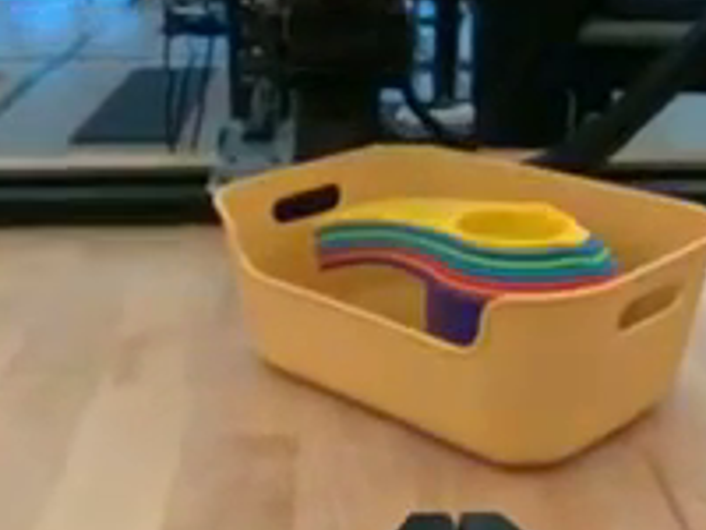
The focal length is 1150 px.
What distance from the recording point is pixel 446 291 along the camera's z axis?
0.473 m

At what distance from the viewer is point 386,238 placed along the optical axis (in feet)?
1.689

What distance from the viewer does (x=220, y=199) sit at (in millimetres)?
522

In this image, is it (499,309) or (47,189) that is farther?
(47,189)

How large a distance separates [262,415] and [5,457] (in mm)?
109

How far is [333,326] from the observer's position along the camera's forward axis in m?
0.486

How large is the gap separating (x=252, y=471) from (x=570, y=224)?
0.563ft

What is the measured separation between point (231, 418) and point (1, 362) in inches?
5.27

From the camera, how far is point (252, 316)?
0.525 m

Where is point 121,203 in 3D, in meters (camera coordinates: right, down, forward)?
(-0.150, -0.039, 0.750)

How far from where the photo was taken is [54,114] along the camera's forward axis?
449.6cm

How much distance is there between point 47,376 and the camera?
536 mm

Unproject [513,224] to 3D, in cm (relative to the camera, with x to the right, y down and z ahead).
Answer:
(6.9, -1.7, 50.0)

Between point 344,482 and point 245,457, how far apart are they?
4.5 cm

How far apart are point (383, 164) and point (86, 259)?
0.203 m

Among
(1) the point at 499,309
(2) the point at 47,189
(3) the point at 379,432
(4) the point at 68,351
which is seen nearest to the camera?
(1) the point at 499,309

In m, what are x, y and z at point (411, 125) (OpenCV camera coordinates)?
(0.039, -0.092, 0.783)

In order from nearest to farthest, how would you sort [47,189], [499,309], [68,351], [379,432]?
[499,309], [379,432], [68,351], [47,189]

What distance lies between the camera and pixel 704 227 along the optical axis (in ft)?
1.592

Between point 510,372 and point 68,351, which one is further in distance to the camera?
point 68,351

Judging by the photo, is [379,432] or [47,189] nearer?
[379,432]

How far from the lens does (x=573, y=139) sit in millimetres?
736

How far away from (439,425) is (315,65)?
31.7 centimetres
